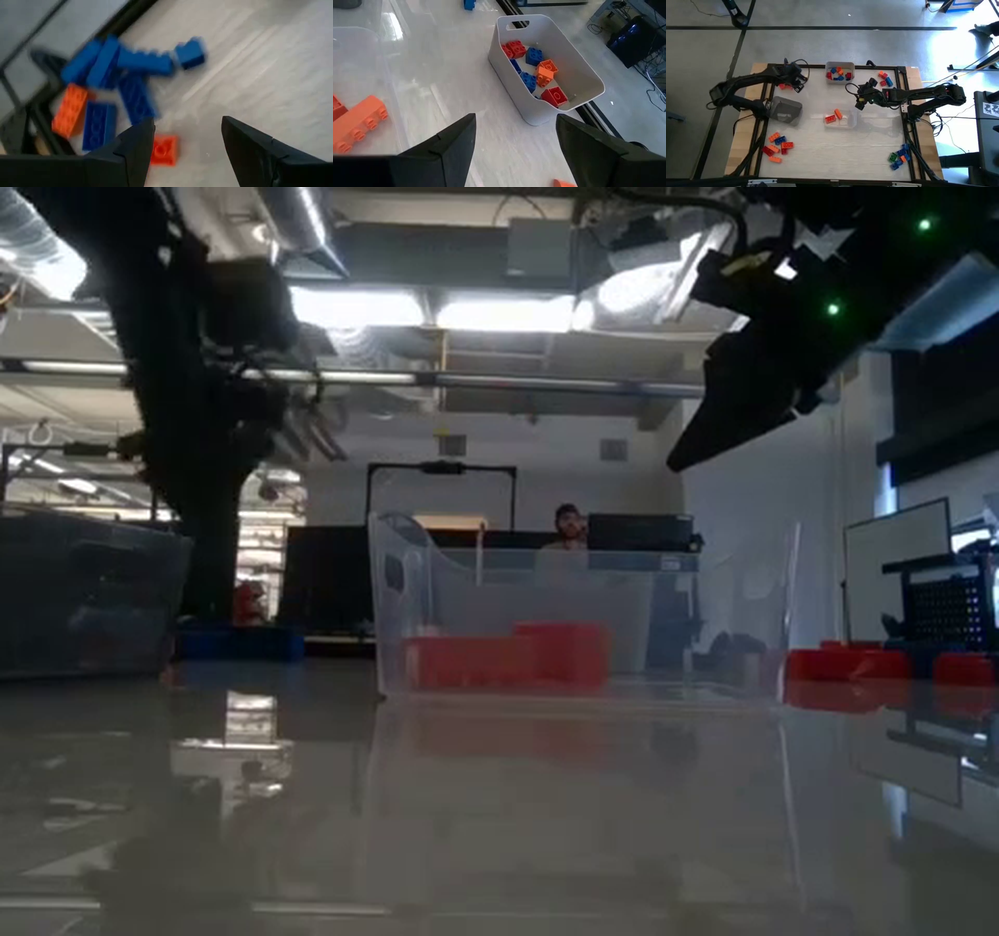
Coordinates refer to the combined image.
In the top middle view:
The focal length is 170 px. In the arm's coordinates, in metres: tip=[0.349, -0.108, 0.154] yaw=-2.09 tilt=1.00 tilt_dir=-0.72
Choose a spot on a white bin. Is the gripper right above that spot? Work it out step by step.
White bin: pixel (546, 67)
Spot straight below the gripper: (473, 168)
Gap right in the image ≈ 0.127 m
Gap up in the image ≈ 0.197 m
Image right, in the arm's axes = (cos(yaw), sin(yaw)) = (cos(-2.09), sin(-2.09)) = (-0.496, -0.868)
Image up, in the arm's axes = (-sin(yaw), cos(yaw)) = (0.868, -0.496)
Move = gap right × image right + gap up × image up = 0.127 × (-0.496, -0.868) + 0.197 × (0.868, -0.496) = (0.108, -0.208) m
New position = tip + move = (0.349, -0.108) + (0.108, -0.208) = (0.457, -0.316) m
Distance to move = √(0.108² + (-0.208)²) = 0.234 m
Lined up (within 0.02 m)? 0.234 ≥ 0.02, so no
